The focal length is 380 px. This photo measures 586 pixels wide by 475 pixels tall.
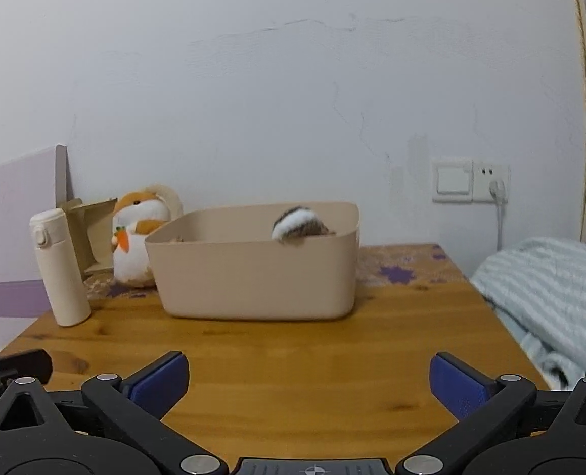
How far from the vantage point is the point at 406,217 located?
743mm

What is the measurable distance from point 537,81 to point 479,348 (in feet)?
2.009

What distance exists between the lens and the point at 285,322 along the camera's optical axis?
19.37 inches

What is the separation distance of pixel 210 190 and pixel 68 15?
57.6cm

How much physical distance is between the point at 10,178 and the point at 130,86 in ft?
1.261

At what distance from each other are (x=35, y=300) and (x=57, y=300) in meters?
0.338

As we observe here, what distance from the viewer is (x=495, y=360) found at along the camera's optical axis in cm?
35.5

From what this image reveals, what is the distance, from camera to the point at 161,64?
2.263 feet

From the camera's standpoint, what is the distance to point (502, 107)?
65.8 centimetres

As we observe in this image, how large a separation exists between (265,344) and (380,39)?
0.590 meters

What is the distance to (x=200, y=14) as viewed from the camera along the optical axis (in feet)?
2.146

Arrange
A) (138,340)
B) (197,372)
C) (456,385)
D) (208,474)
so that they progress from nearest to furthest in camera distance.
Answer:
(208,474) < (456,385) < (197,372) < (138,340)

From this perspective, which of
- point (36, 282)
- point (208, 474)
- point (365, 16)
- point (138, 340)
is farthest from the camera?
point (36, 282)

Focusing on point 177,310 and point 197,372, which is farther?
point 177,310

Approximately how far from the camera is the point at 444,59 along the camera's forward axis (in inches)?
25.39

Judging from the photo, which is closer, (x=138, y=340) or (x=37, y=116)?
(x=138, y=340)

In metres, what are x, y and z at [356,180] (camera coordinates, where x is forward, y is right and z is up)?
(0.731, 0.124, 0.112)

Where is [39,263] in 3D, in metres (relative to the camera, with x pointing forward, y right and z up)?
(0.490, -0.396, -0.032)

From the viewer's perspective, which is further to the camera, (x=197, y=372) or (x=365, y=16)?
(x=365, y=16)

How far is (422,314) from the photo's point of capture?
1.556ft

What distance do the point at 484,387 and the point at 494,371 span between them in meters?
0.313

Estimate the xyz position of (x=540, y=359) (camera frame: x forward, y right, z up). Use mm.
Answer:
(422, 343, -165)

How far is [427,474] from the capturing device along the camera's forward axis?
5.1 cm
